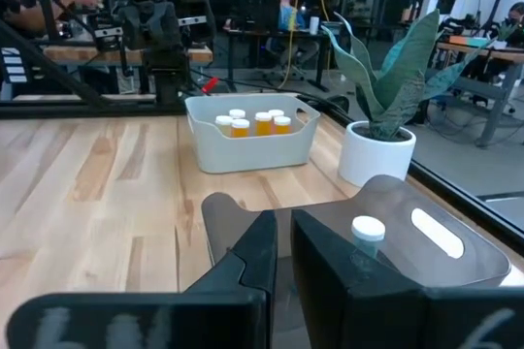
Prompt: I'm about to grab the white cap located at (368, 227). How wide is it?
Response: 0.027 metres

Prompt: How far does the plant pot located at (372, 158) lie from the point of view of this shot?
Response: 0.428 metres

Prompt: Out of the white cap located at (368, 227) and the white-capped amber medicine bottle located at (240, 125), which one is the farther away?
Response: the white-capped amber medicine bottle

